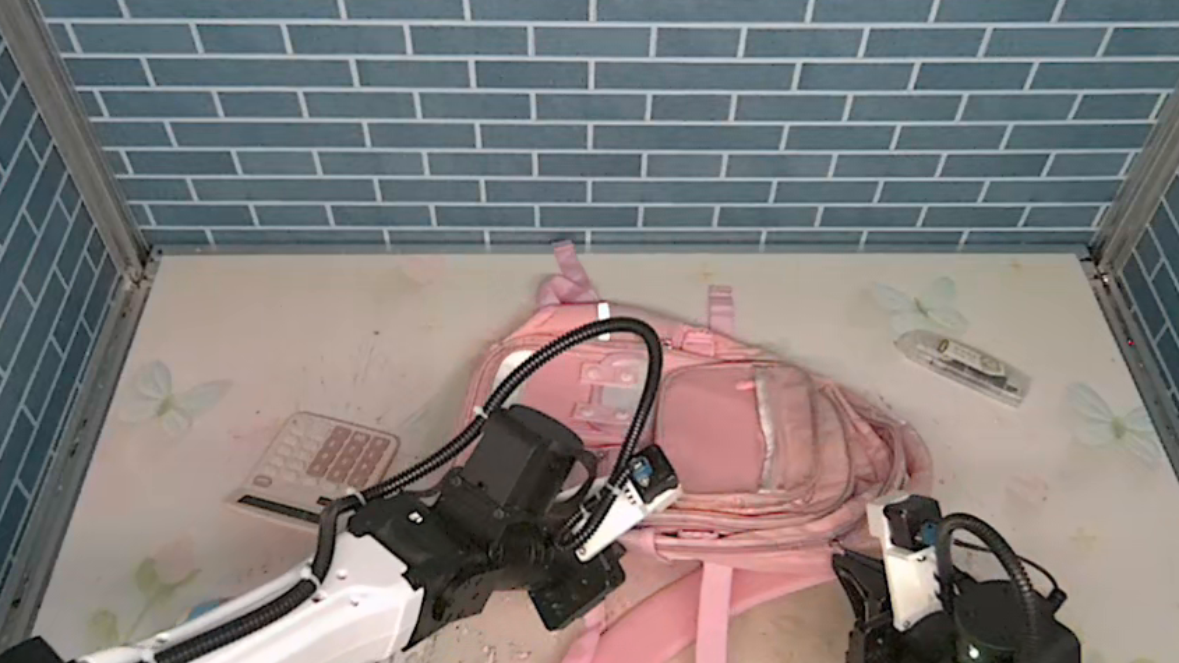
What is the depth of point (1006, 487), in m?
1.032
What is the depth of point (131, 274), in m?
1.267
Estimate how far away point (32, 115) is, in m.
1.067
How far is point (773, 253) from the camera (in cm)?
127.6
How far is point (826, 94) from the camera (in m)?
1.101
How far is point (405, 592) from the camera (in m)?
0.573
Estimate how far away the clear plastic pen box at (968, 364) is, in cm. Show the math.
Edge pixels: (909, 335), (1026, 394)
Physical size ≈ 13.6 cm
Size in pixels = sqrt((1026 - 909)^2 + (394 - 335)^2) = 131 px
Focal length ≈ 1030 px
Depth = focal length * physical size / size in pixels = 1030 * 13.6 / 131 = 106.9 cm
